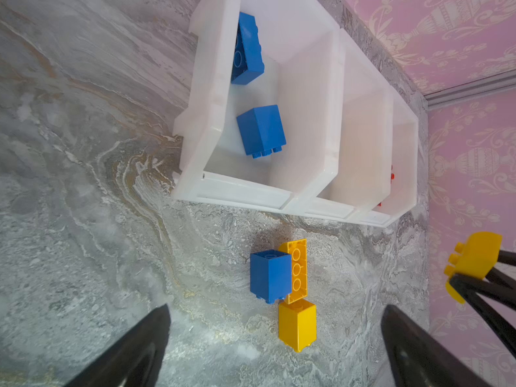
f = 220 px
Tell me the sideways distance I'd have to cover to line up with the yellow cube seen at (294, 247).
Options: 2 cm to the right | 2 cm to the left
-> 2 cm to the right
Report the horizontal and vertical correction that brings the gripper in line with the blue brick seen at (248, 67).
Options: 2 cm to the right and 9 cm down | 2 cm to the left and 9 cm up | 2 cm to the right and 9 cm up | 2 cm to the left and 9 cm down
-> 2 cm to the left and 9 cm up
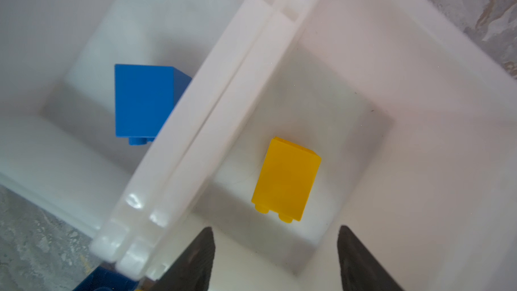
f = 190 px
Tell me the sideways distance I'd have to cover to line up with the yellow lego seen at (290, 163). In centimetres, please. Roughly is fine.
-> 1 cm to the right
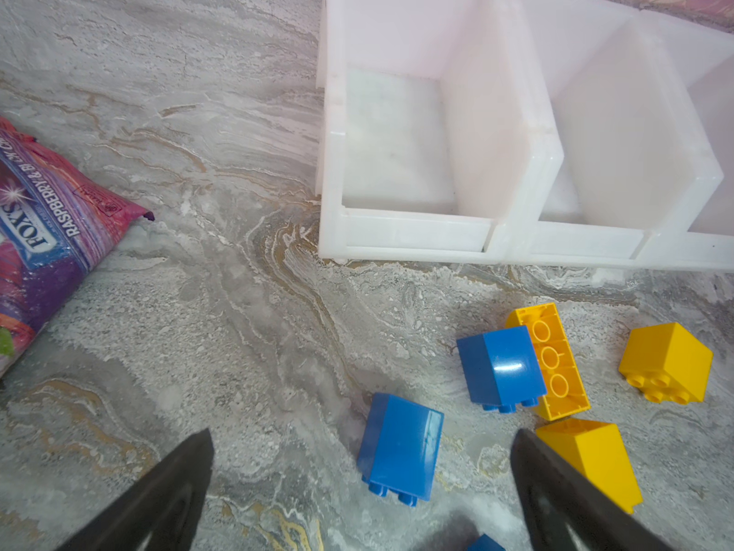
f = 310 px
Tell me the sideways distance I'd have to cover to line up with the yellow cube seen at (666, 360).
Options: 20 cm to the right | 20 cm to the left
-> 20 cm to the right
